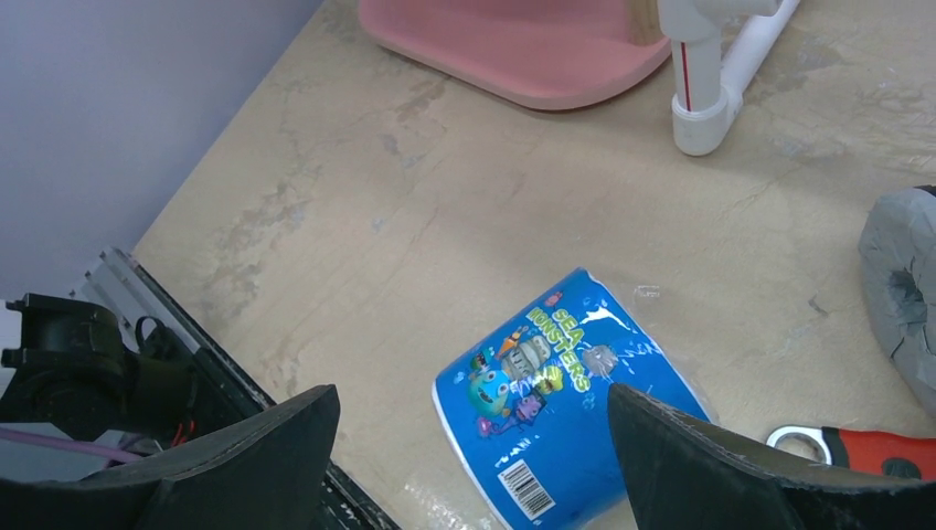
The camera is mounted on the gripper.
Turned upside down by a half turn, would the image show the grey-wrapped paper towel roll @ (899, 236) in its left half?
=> yes
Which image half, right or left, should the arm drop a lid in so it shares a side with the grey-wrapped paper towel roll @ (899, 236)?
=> right
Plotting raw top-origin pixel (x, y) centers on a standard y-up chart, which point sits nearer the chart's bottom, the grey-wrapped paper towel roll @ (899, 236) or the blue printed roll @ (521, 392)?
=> the grey-wrapped paper towel roll
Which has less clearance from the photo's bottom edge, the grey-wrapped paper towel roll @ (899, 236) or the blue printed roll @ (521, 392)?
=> the blue printed roll
